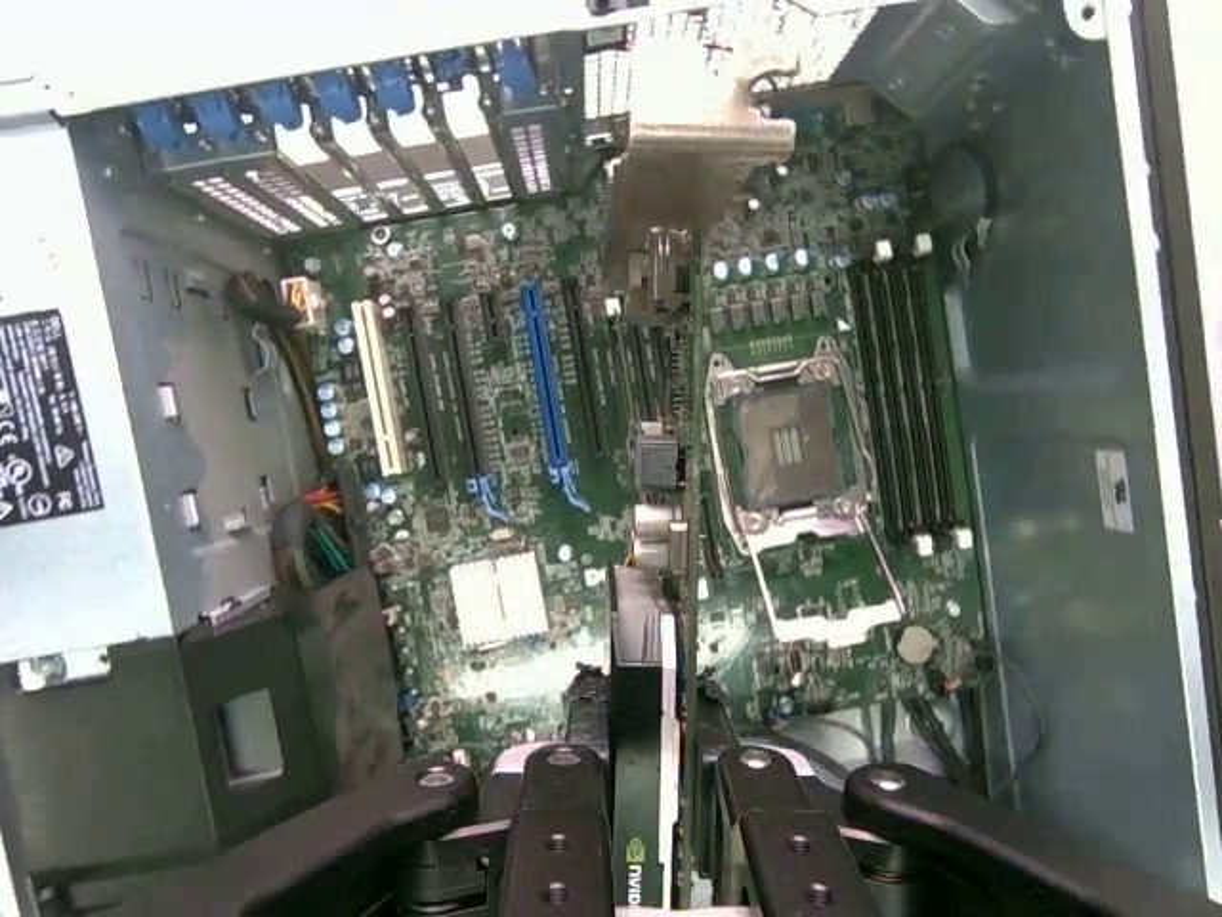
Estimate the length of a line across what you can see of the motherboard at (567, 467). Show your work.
True size: about 31.2 cm
Edge pixels: (350, 516), (950, 383)
Size in the image = sqrt((950 - 350)^2 + (516 - 383)^2) = 615 px
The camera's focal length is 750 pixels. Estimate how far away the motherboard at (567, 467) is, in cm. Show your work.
Depth = focal length * true size / size in the image = 750 * 31.2 / 615 = 38.0 cm
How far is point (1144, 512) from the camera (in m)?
0.255
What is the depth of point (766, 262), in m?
0.373
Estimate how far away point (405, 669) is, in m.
0.391
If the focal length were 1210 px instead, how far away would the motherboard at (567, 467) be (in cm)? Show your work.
Depth = focal length * true size / size in the image = 1210 * 31.2 / 615 = 61.4 cm
